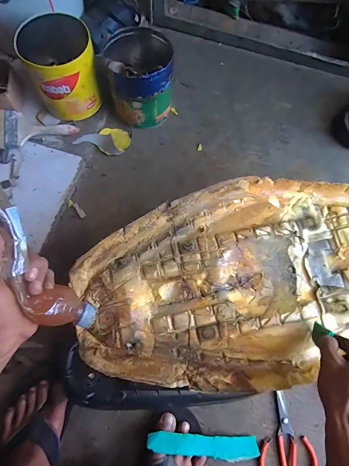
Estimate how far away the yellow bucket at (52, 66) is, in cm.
64.5
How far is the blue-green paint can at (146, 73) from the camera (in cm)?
67.1
